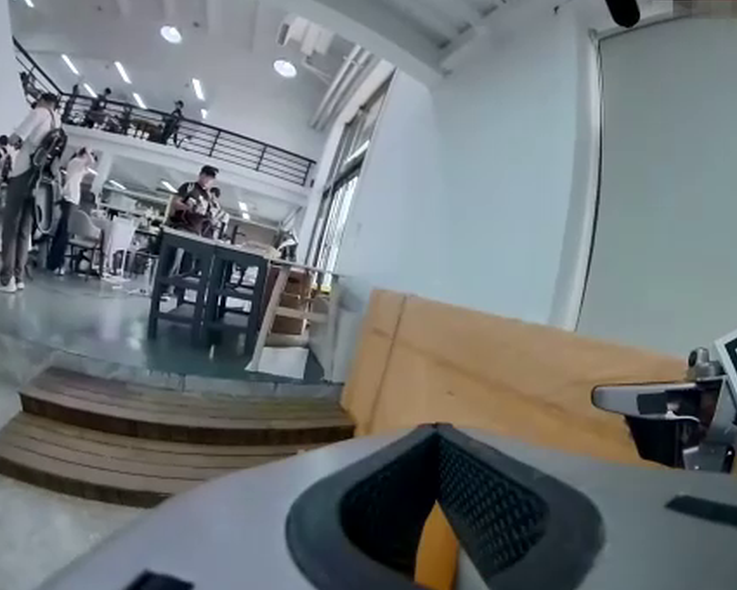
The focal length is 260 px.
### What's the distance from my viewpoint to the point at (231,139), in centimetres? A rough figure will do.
542 centimetres

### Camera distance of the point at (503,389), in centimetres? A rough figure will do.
75 centimetres

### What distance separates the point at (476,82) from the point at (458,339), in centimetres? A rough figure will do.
156 centimetres

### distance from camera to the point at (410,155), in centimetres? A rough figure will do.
183 centimetres

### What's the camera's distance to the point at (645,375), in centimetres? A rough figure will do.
39 centimetres

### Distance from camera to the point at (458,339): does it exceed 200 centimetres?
no

